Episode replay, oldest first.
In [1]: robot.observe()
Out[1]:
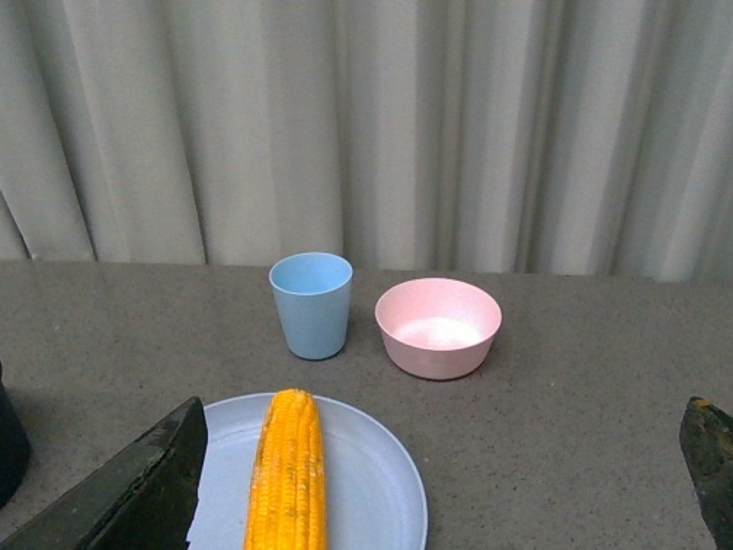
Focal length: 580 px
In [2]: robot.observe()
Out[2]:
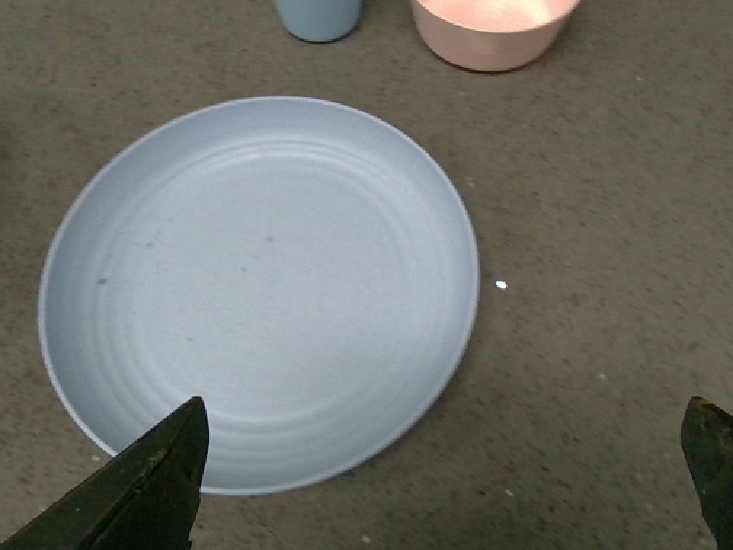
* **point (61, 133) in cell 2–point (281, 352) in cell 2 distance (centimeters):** 22
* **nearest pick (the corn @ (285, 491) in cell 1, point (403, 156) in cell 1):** corn @ (285, 491) in cell 1
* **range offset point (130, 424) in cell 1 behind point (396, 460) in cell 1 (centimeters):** 7
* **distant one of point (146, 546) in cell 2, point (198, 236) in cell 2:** point (198, 236) in cell 2
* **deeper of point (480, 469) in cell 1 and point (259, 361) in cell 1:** point (259, 361) in cell 1
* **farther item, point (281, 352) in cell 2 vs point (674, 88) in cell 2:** point (674, 88) in cell 2
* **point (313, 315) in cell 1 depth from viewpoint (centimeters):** 53
